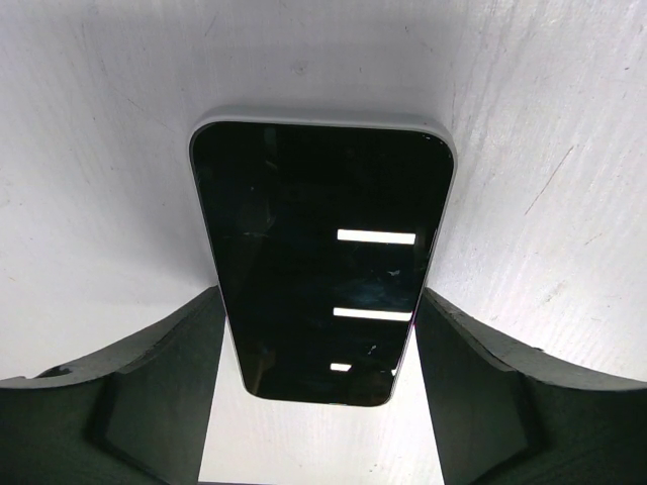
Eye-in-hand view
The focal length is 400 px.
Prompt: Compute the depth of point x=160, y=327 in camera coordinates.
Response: The camera is 10.2 centimetres from point x=160, y=327.

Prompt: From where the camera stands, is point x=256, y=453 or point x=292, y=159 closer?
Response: Point x=292, y=159 sits closer.

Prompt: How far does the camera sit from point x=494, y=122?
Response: Approximately 10.2 centimetres.

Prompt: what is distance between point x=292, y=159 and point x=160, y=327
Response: Best guess: 5.5 centimetres.

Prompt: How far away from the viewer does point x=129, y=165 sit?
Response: That's 11.5 centimetres.

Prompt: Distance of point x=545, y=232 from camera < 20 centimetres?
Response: Yes.

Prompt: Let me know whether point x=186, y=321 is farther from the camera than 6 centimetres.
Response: Yes.

